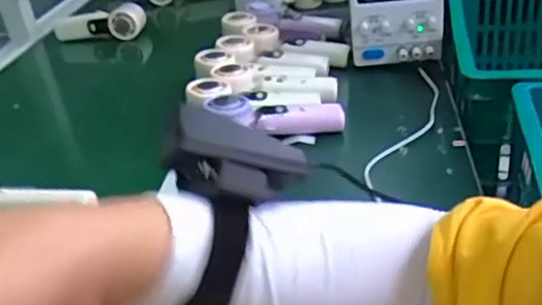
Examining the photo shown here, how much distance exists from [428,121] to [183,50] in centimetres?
78.4

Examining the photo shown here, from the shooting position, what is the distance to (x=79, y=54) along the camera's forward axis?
3.994 ft

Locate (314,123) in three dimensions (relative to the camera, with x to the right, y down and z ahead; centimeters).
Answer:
(5.3, -3.4, 72.9)

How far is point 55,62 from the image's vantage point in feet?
4.10

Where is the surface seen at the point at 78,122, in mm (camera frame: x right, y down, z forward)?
(-397, -61, 1315)

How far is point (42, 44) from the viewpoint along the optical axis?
1.23 meters

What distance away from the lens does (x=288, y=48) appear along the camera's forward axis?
90.8 centimetres

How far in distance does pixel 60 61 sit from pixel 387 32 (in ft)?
2.27

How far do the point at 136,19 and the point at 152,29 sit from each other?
0.22m

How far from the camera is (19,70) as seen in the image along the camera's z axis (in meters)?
1.28

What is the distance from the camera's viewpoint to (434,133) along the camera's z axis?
704 millimetres

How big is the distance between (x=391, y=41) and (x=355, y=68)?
65 mm

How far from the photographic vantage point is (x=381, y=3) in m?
0.84

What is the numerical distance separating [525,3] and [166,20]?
75.0 centimetres

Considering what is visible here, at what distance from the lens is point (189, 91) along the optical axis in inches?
29.86

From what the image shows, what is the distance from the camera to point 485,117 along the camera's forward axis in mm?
722

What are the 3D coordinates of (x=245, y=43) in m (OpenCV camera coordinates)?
(-0.035, -0.156, 0.906)

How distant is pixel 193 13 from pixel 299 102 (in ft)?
2.31
